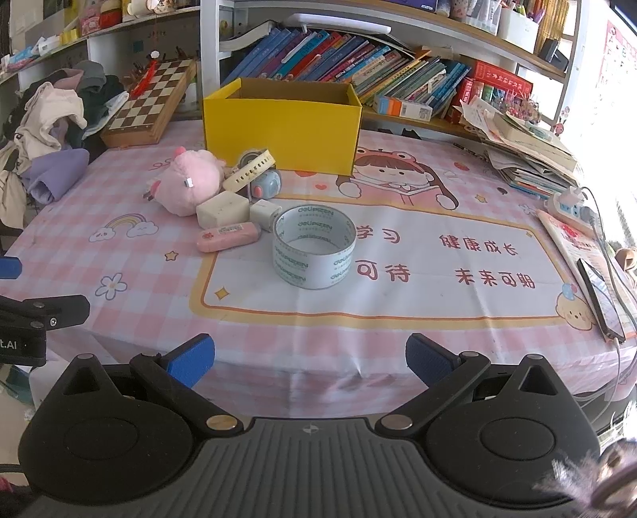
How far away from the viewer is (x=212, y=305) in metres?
0.27

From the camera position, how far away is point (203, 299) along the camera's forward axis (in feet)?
0.89

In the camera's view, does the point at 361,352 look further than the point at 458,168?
No

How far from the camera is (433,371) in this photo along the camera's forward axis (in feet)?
0.35

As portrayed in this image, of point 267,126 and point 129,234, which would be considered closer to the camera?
point 129,234

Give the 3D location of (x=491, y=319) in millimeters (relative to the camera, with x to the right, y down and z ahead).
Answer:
(201, 59, 276)

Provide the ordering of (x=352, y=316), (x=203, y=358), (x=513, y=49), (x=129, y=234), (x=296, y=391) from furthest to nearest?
(x=513, y=49) → (x=129, y=234) → (x=352, y=316) → (x=296, y=391) → (x=203, y=358)

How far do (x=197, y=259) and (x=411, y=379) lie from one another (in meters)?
0.25

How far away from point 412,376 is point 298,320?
0.370 feet

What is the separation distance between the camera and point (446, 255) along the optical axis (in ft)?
1.13

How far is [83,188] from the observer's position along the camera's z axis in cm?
40.8

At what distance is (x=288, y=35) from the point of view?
0.57 meters

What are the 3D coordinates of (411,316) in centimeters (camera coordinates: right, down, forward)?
(10.1, 5.0, 27.4)

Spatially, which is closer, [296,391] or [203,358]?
[203,358]

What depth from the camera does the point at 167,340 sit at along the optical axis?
235 mm

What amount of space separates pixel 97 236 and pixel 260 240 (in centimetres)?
22.7

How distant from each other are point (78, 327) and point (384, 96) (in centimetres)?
77.2

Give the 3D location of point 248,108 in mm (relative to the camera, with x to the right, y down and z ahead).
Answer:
(-87, -230, 390)

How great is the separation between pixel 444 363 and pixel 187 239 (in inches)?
12.16

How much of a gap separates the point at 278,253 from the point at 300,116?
236mm

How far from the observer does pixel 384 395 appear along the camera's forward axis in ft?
0.80

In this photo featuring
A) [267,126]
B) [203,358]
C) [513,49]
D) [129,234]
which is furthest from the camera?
[513,49]

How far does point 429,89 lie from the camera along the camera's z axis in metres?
0.64
